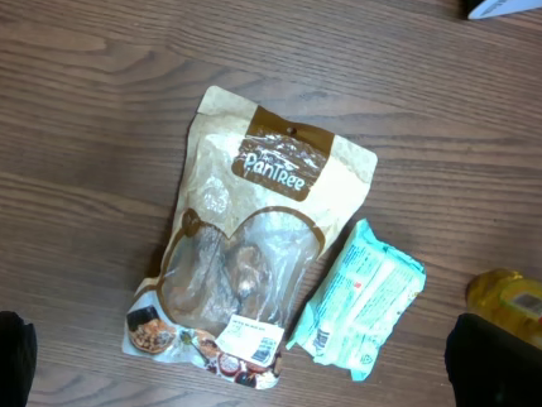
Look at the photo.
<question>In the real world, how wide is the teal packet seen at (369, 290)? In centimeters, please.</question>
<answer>7.0 cm</answer>
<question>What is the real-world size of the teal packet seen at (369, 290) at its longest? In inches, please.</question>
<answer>4.6 in</answer>
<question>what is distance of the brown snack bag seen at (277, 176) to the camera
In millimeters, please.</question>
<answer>337 mm</answer>
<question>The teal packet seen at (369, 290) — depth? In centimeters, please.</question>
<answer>33.9 cm</answer>
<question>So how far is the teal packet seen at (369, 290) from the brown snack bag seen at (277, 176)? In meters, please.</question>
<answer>0.121 m</answer>
